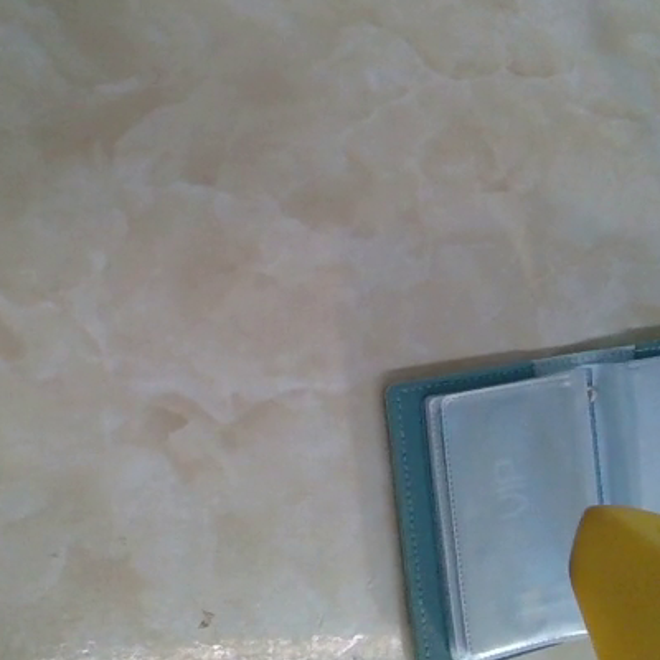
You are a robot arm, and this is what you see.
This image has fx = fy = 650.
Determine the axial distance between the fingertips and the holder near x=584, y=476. ~113 mm
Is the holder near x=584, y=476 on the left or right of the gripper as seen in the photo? right
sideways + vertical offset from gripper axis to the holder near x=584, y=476 122 mm to the right, then 88 mm down
